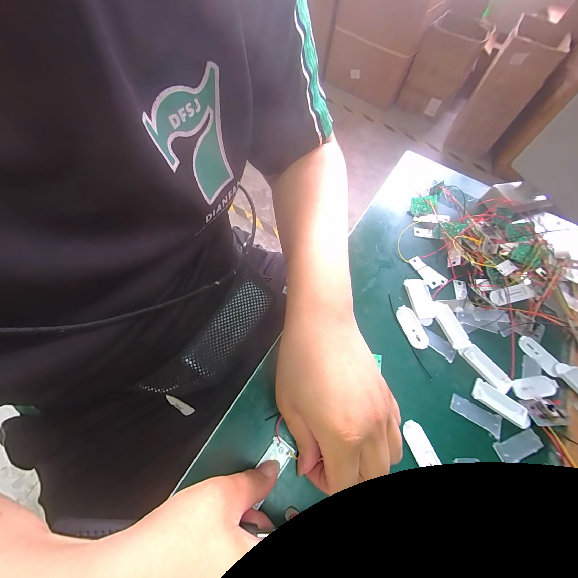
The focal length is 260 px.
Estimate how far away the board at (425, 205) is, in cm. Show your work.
Edges: (409, 207), (437, 204)
Real size ~ 4.1 cm
Size in pixels = sqrt((437 - 409)**2 + (207 - 204)**2) = 28 px
Distance from the camera = focal length * real size / size in pixels = 260 * 4.1 / 28 = 38.1 cm
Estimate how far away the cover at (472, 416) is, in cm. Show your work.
Edges: (451, 396), (501, 430)
Real size ~ 5.9 cm
Size in pixels = sqrt((501 - 451)**2 + (430 - 396)**2) = 60 px
Distance from the camera = focal length * real size / size in pixels = 260 * 5.9 / 60 = 25.6 cm
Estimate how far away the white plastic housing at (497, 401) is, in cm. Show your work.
Edges: (473, 386), (531, 423)
Real size ~ 7.0 cm
Size in pixels = sqrt((531 - 473)**2 + (423 - 386)**2) = 69 px
Distance from the camera = focal length * real size / size in pixels = 260 * 7.0 / 69 = 26.4 cm
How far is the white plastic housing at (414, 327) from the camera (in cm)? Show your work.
Edges: (400, 306), (424, 349)
Real size ~ 5.6 cm
Size in pixels = sqrt((424 - 400)**2 + (349 - 306)**2) = 49 px
Distance from the camera = focal length * real size / size in pixels = 260 * 5.6 / 49 = 29.7 cm
